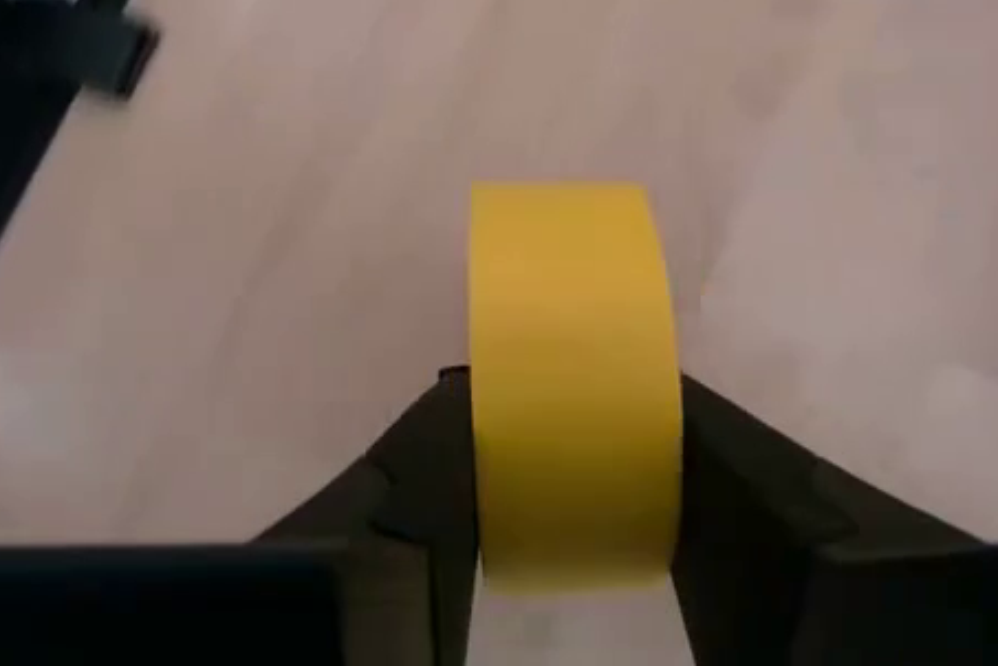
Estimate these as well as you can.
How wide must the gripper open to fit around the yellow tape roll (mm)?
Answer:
Around 24mm.
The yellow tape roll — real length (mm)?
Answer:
Around 55mm.
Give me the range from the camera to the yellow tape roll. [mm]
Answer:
Around 85mm.
